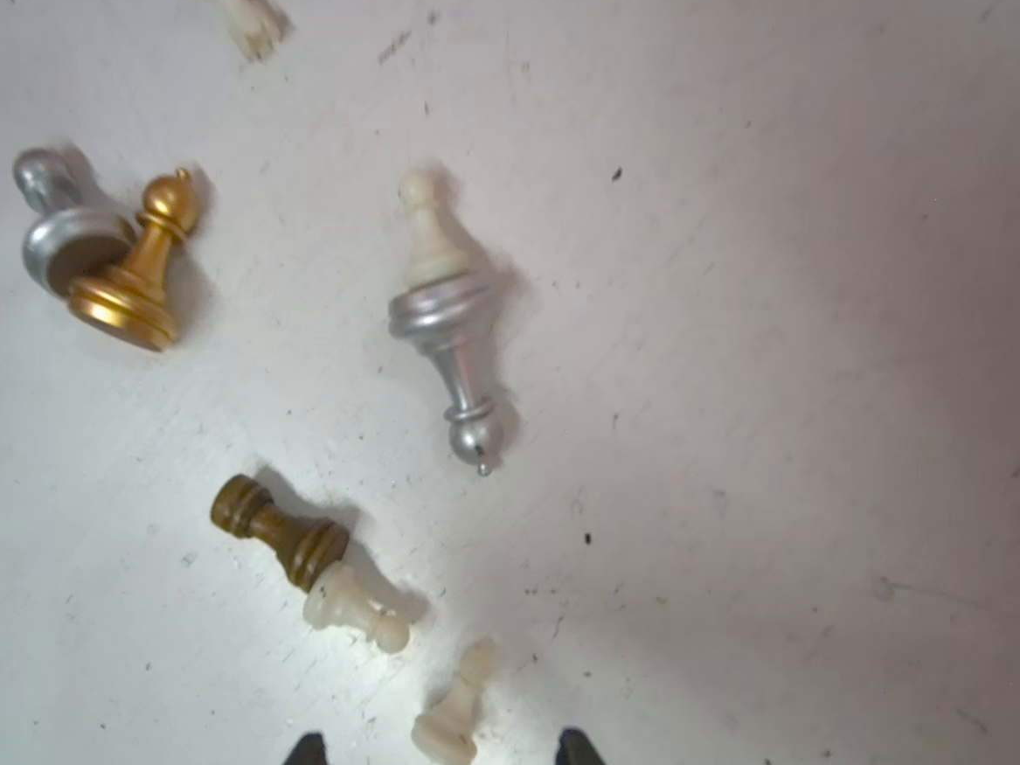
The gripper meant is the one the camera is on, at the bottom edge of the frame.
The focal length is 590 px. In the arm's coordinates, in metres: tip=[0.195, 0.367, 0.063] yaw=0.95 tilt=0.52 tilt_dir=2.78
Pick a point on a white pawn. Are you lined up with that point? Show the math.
White pawn: at (450, 712)
Spot straight below the gripper: (478, 659)
Offset right in the image ≈ -0.007 m
Offset up in the image ≈ -0.013 m
Image right, in the arm's axes = (cos(yaw), sin(yaw)) = (cos(0.95), sin(0.95)) = (0.582, 0.813)
Image up, in the arm's axes = (-sin(yaw), cos(yaw)) = (-0.813, 0.582)
Move = offset right × image right + offset up × image up = -0.007 × (0.582, 0.813) + (-0.013) × (-0.813, 0.582) = (0.006, -0.013) m
Target = tip + move = (0.195, 0.367) + (0.006, -0.013) = (0.201, 0.354) m
Distance to move = √(0.006² + (-0.013)²) = 0.014 m
Lined up (within 0.02 m)? 0.014 < 0.02, so yes
